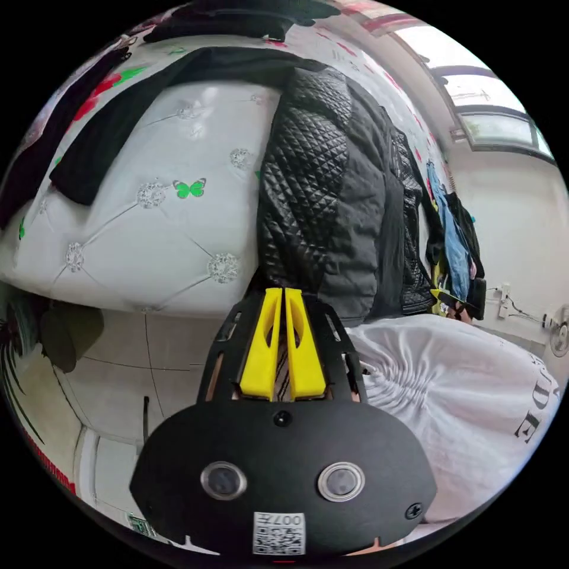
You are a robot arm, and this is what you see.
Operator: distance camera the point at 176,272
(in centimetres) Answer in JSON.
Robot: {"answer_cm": 16.1}
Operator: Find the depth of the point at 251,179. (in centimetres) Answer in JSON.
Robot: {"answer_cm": 18.7}
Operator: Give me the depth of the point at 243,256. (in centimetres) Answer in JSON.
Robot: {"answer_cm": 19.7}
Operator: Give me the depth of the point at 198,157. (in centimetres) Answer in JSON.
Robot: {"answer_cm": 14.9}
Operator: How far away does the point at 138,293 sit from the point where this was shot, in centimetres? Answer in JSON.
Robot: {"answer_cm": 14.3}
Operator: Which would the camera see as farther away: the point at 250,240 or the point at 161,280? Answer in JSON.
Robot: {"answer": "point at 250,240"}
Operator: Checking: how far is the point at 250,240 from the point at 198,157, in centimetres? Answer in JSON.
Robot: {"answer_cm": 12.9}
